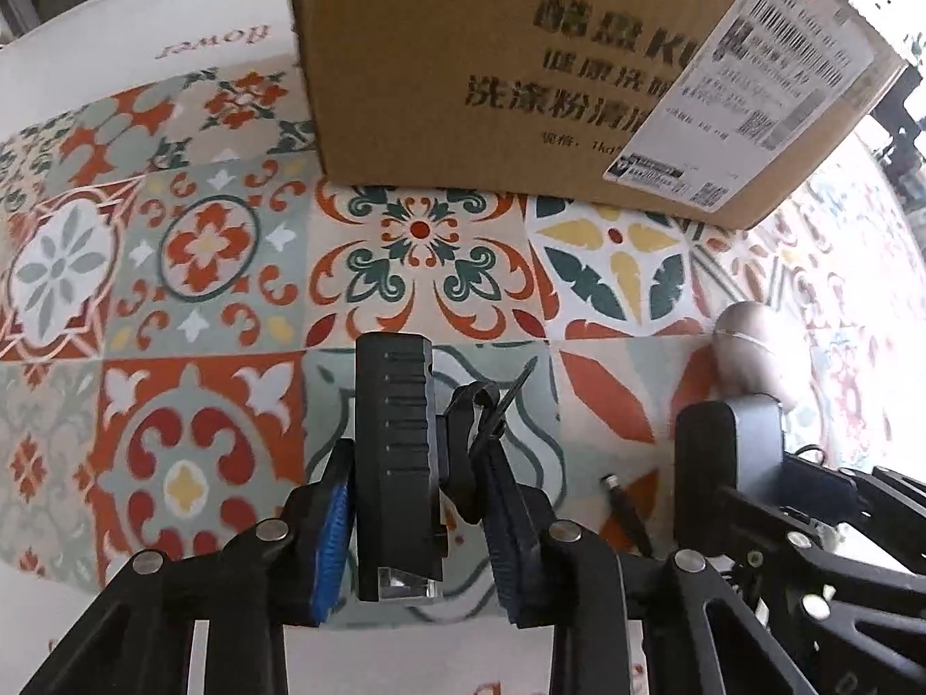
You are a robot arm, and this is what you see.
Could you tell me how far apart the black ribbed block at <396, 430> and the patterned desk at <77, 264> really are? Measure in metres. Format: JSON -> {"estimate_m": 0.182}
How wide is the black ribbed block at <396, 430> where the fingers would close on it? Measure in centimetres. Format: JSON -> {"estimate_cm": 2.1}
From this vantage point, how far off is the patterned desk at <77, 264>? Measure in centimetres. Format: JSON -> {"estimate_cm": 15.8}
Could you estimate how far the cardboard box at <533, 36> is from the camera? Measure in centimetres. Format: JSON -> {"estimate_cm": 9.7}
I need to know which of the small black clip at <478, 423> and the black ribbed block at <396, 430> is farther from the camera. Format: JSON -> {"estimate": "small black clip"}
